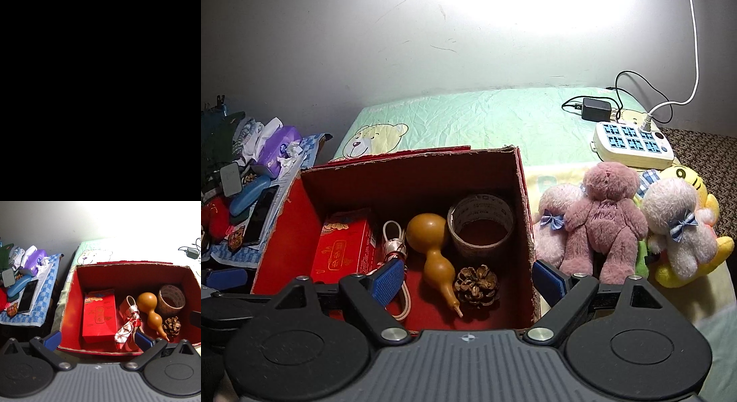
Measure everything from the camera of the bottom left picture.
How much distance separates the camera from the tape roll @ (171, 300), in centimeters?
Maybe 31.3 cm.
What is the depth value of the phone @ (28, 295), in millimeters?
422 mm or so.
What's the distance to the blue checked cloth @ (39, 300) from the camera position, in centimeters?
Its depth is about 40.8 cm.
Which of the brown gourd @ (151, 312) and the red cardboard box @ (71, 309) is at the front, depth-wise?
The red cardboard box is the nearer one.
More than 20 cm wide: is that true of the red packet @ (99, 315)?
No
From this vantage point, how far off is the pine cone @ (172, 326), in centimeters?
The pine cone @ (172, 326) sits about 23.6 cm away.
